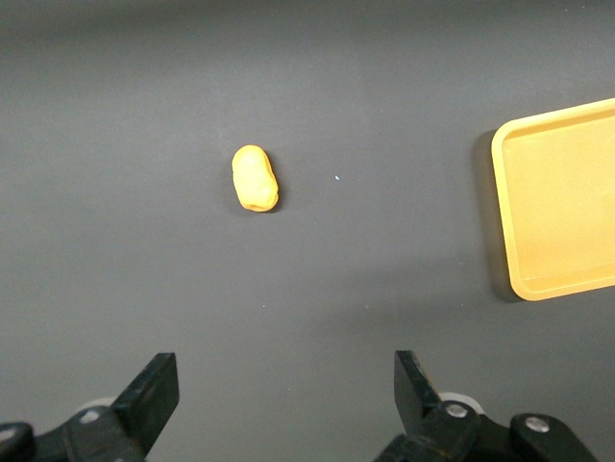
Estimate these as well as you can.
Input: Measure how far the potato at (254,177) is from the gripper's fingertips. Reply in plain English.
Output: 37.4 cm away.
